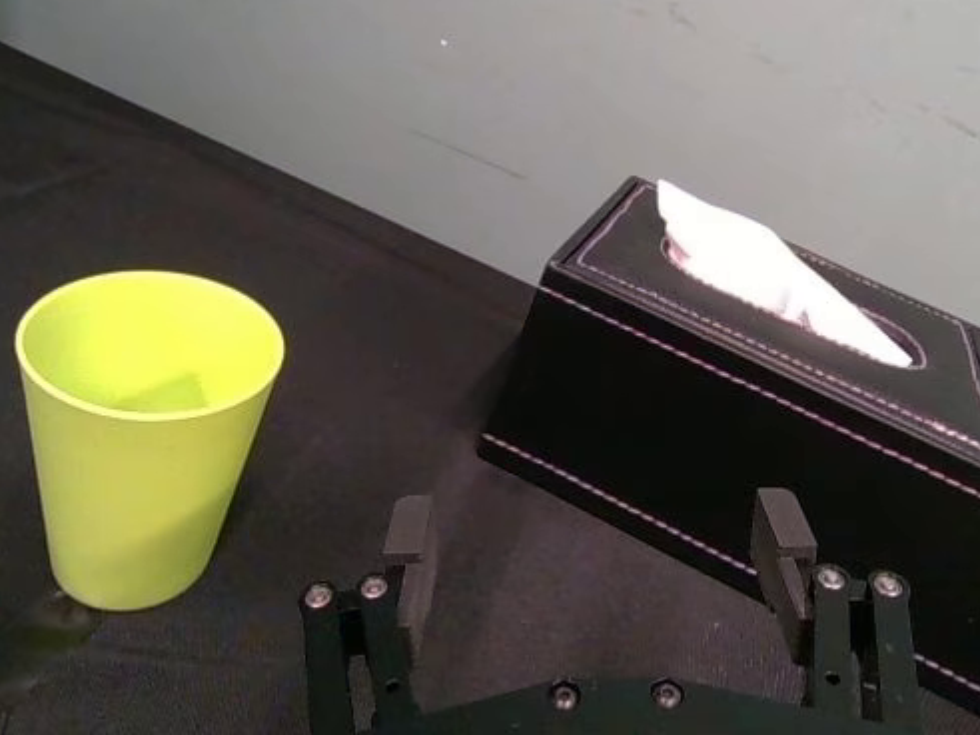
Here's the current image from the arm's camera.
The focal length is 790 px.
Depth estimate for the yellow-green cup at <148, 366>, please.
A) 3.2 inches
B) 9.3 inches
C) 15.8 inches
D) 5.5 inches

B

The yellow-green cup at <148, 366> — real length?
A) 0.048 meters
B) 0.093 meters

B

